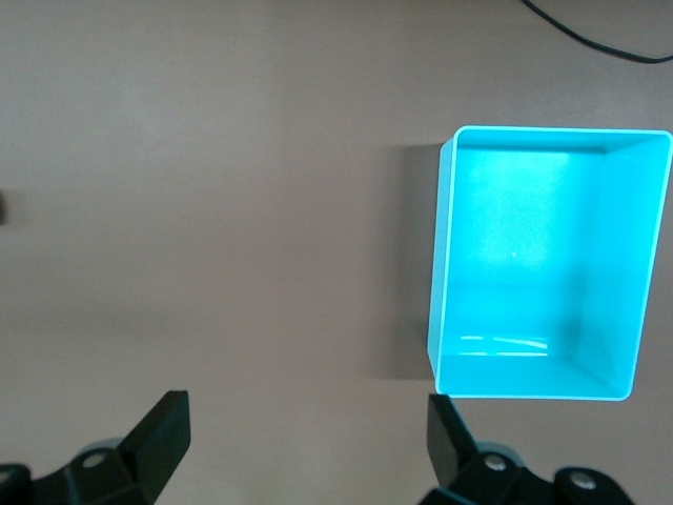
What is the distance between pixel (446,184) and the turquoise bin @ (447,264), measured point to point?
10.0 cm
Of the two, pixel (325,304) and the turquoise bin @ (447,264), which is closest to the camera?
the turquoise bin @ (447,264)
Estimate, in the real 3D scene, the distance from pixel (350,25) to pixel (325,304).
36.7 cm
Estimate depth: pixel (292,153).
53.9 cm
